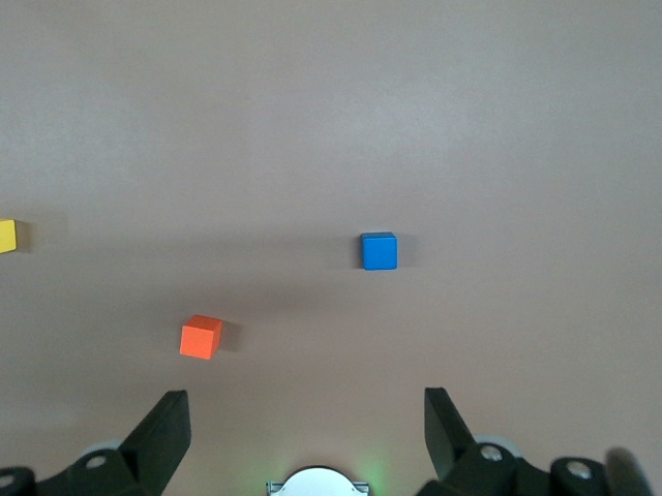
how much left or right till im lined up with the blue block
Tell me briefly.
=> Probably 8.4 centimeters right.
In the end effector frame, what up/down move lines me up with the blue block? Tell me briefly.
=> You need 1.6 centimeters up.
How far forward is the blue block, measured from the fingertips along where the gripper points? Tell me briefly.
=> The blue block: 43.1 centimeters.
